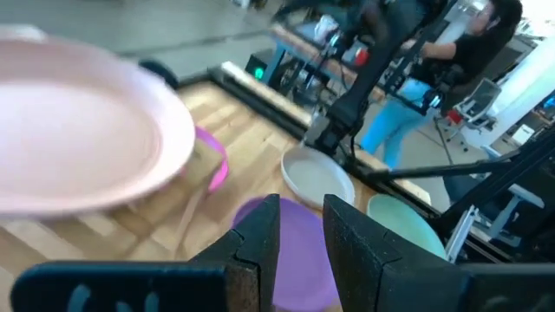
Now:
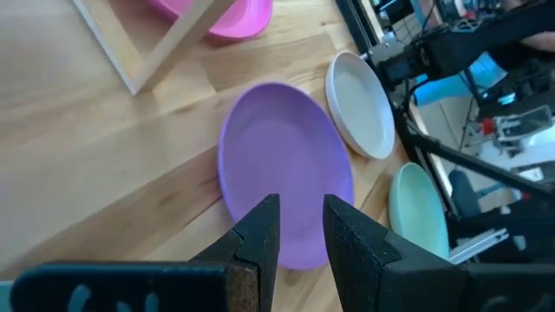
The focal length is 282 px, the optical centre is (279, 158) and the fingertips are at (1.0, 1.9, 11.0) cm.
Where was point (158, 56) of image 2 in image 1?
[185, 226]
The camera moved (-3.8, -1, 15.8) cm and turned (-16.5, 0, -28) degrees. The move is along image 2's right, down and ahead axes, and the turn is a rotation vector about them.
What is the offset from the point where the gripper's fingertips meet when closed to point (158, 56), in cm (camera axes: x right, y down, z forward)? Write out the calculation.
Match in image 1: (185, 226)
Lens distortion: small
Without the rotation = (185, 226) rotated by (16.5, 0, 28) degrees = (184, 95)
Disparity in y = 95 - 56 = 39 px
Pixels from centre = 95 - 158 = -63 px
Depth = (focal length * move down - pixels from centre * move ahead) / disparity = (282 * (-1) - (-63) * 15.8) / 39 = (-282 - (-995.4)) / 39 = 713.4 / 39 = 18.3 cm
Right of the camera = (x - centre x) * depth / focal length = (158 - 279) * 18.3 / 282 = -7.9 cm
Down from the camera = (y - centre y) * depth / focal length = (56 - 158) * 18.3 / 282 = -6.6 cm
Offset = (right, down, depth) - fingertips = (-7.9, -6.6, 18.3) - (1.0, 1.9, 11.0) = (-8.9, -8.5, 7.3) cm
Is that point where the fingertips would close? no
